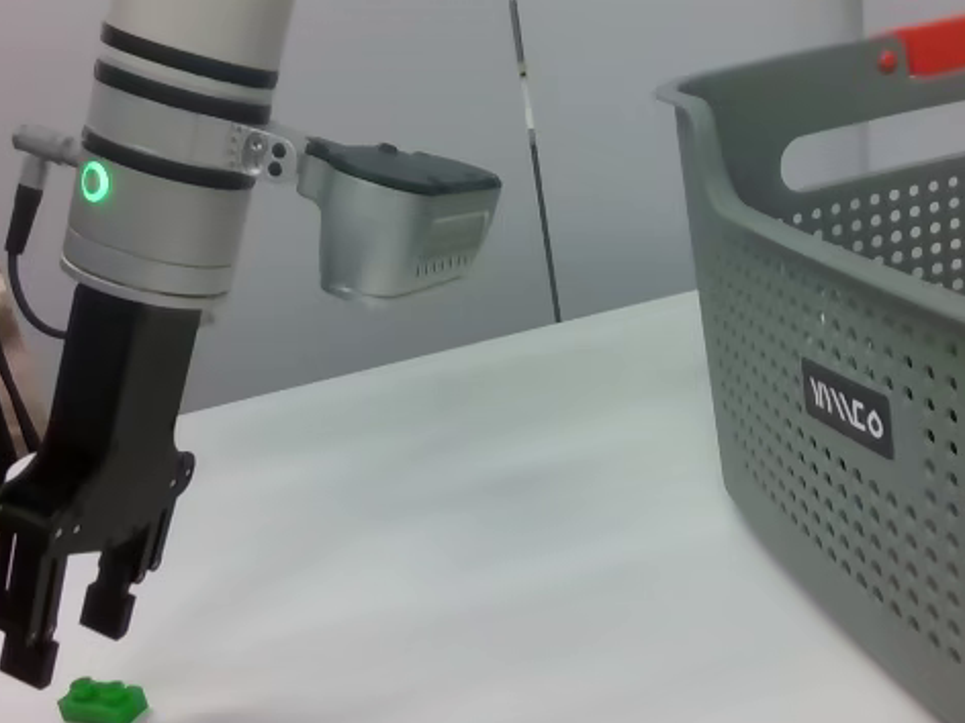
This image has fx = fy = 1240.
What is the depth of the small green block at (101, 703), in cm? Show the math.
Physical span ≈ 3.5 cm
Edges: (60, 698), (145, 709)
Span in pixels = √((145 - 60)² + (709 - 698)²) = 86 px
Depth = focal length × physical span / span in pixels = 1240 × 3.5 / 86 = 50.5 cm
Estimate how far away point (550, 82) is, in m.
0.919
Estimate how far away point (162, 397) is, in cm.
43.0
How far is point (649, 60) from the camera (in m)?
0.920
